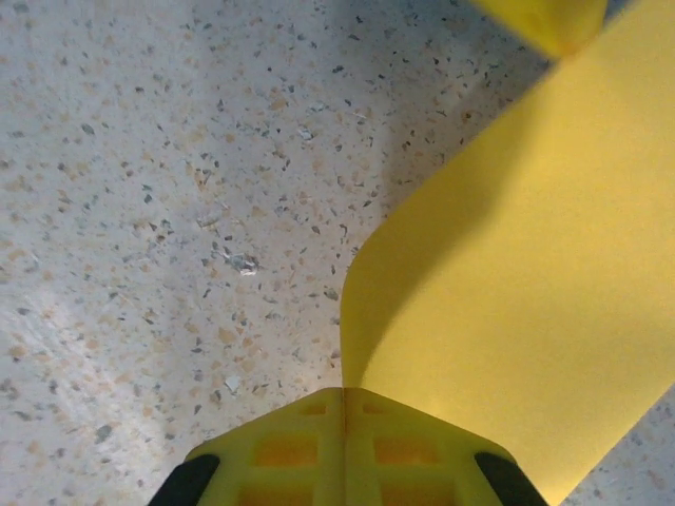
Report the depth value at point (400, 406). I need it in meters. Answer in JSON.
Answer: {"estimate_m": 0.080}
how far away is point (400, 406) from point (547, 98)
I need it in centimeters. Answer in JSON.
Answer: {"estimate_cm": 12.2}
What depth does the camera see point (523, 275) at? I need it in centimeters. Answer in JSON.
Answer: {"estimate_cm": 13.2}
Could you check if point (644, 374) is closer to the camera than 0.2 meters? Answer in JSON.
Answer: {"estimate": true}
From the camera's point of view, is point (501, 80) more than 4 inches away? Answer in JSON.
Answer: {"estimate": true}
